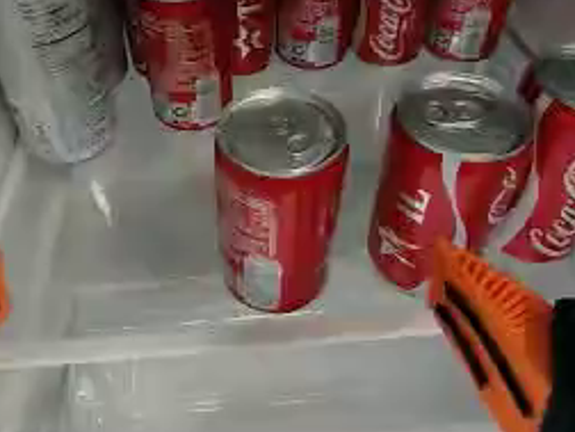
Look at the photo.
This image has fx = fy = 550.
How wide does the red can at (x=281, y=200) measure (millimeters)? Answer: The real width of the red can at (x=281, y=200) is roughly 52 mm.
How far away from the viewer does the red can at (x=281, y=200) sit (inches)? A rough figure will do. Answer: The red can at (x=281, y=200) has a depth from the camera of 8 in.
